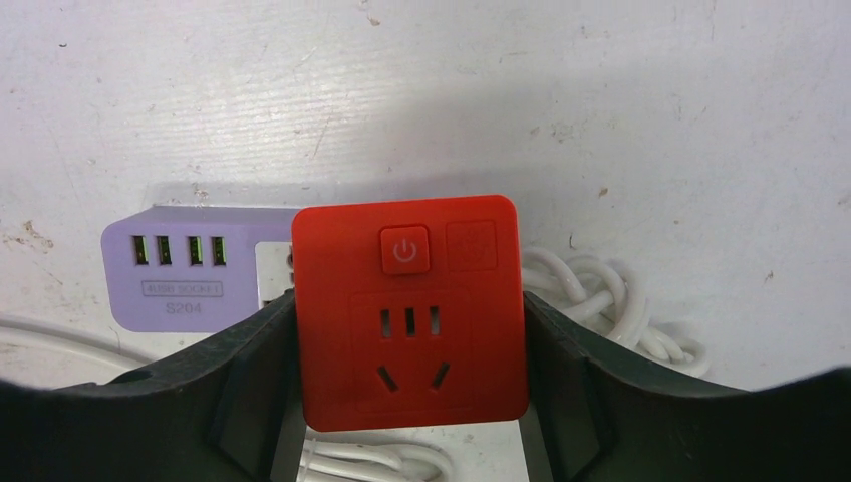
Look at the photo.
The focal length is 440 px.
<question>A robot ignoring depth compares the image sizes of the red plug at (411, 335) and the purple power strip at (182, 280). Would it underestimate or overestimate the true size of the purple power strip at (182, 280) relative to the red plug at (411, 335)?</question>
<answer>underestimate</answer>
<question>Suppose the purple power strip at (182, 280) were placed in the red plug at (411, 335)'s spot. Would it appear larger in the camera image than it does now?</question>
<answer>yes</answer>
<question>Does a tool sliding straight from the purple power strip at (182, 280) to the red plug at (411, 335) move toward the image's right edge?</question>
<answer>yes</answer>
